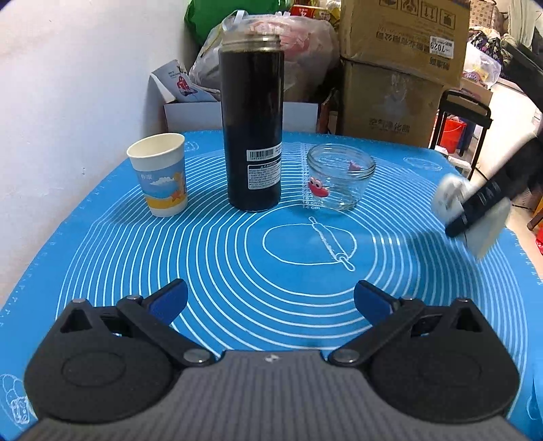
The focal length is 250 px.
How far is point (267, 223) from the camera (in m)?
0.282
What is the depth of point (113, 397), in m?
0.037
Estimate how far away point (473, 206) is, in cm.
19.0
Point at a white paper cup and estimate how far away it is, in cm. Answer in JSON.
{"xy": [157, 158], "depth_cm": 23.4}
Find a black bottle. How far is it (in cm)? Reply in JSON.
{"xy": [251, 60], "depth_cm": 19.9}
